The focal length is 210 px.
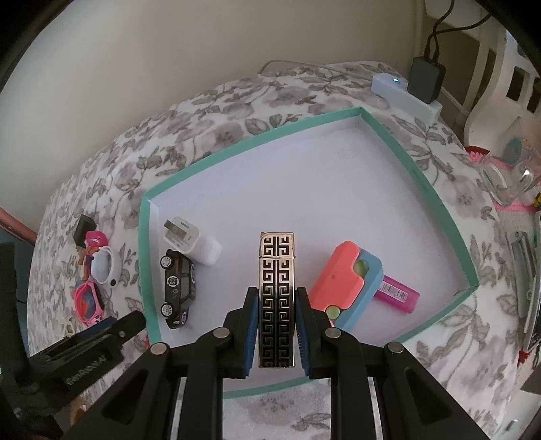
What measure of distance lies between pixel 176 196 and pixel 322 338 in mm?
235

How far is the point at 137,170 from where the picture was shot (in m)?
0.293

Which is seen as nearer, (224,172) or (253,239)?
(253,239)

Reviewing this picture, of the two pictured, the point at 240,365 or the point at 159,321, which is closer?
the point at 240,365

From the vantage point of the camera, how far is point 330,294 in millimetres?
138

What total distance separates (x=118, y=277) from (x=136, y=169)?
0.633 ft

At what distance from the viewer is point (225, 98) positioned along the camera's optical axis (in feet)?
1.023

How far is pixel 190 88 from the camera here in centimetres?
35.6

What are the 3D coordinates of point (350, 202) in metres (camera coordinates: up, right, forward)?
(0.034, 0.072, 0.188)

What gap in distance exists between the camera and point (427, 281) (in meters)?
0.146

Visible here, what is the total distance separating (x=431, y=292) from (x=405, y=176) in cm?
11.9

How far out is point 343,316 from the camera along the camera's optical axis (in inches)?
5.23

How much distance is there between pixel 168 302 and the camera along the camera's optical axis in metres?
0.159

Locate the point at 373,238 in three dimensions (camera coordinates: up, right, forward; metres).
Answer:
(0.000, 0.088, 0.171)

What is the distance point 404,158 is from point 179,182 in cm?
25.3

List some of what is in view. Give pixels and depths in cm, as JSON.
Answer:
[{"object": "black toy car", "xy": [178, 287], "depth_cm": 16.4}, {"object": "white plug adapter", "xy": [190, 241], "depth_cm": 16.1}, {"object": "teal-rimmed tray", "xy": [145, 217], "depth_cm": 21.3}, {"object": "pink lighter", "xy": [397, 294], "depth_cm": 14.1}]

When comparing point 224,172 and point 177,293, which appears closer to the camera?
point 177,293

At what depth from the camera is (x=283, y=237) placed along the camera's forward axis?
0.123 meters
